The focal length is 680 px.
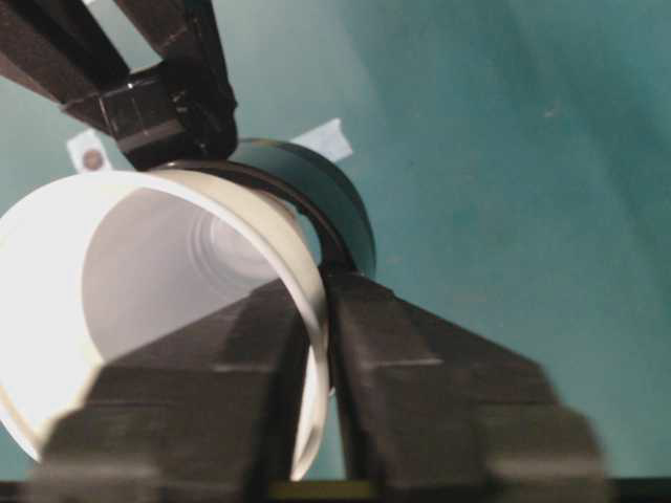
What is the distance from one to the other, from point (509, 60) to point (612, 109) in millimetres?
49

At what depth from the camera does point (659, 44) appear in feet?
0.934

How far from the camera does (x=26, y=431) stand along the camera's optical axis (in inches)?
6.24

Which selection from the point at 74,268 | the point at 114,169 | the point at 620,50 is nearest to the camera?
the point at 74,268

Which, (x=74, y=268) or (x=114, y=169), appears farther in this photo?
(x=114, y=169)

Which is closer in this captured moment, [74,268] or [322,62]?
[74,268]

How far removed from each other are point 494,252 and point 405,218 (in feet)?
0.139

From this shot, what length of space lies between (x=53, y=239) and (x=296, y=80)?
0.179 meters

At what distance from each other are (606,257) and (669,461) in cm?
9.3

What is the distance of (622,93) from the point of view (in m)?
0.289

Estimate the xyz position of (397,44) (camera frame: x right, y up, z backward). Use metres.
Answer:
(0.030, 0.097, -0.304)

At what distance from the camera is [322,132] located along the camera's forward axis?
0.312 m

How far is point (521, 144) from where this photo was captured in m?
0.298

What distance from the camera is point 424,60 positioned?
302 millimetres

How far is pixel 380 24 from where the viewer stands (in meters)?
0.305

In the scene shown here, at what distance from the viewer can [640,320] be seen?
29.4cm

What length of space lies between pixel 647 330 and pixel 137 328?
0.221 meters

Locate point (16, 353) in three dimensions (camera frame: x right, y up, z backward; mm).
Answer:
(-74, -22, -161)

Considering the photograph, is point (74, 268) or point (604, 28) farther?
point (604, 28)

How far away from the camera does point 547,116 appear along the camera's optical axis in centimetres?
29.5

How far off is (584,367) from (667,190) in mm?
84

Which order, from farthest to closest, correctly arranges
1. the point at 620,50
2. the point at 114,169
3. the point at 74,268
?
1. the point at 114,169
2. the point at 620,50
3. the point at 74,268

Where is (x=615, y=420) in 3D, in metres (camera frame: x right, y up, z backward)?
(0.125, -0.070, -0.299)
